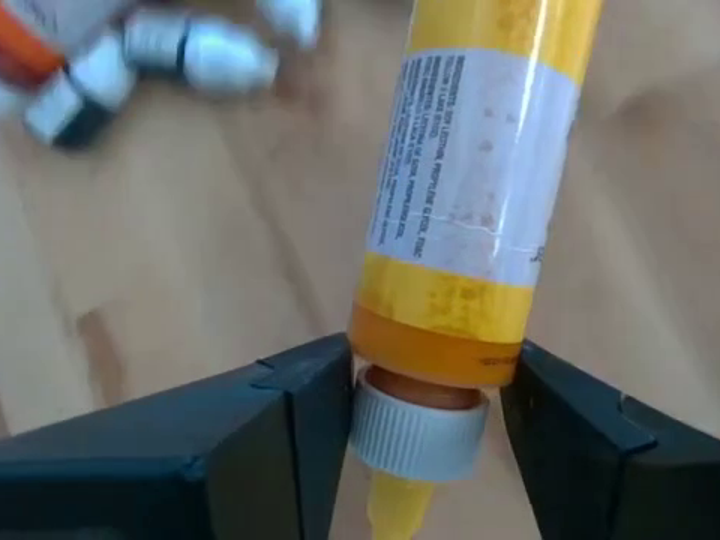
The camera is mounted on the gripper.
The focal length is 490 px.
Find which of the spot at <366, 108> and the spot at <413, 393> lies farther from the camera.

spot at <366, 108>

What is the depth value of the yellow-orange tube at <474, 195> (inches)? Number only.

3.1

The yellow-orange tube at <474, 195> and the spot at <413, 393>: distance (inches)? Number only.

1.4

Along the viewing direction, how far away is the spot at <314, 360> (inches)? Number only.

3.3

Give me the depth of the spot at <237, 266>. Use inches. Number only.

6.2

What is the distance between the spot at <366, 108> and the spot at <369, 179>, measured point to point (inches)? Number only.

0.8

